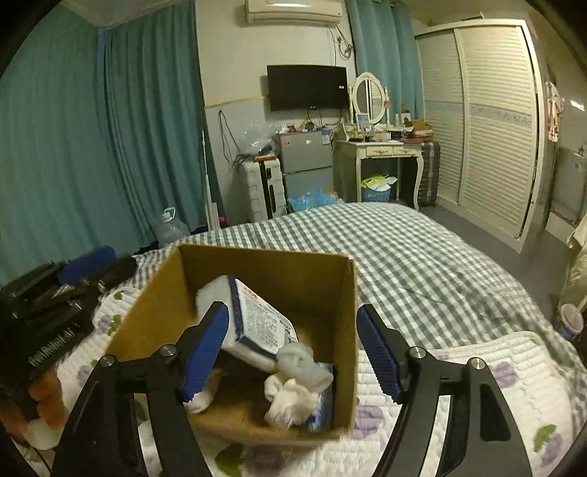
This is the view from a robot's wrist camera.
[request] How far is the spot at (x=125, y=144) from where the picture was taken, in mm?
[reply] It's 1432 millimetres away.
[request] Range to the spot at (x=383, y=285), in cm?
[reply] The spot at (x=383, y=285) sits about 32.6 centimetres away.
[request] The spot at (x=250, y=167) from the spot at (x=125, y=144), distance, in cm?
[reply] That's roughly 123.7 centimetres.
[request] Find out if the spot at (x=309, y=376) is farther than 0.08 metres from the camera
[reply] yes
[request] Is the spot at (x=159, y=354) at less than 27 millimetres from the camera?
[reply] no
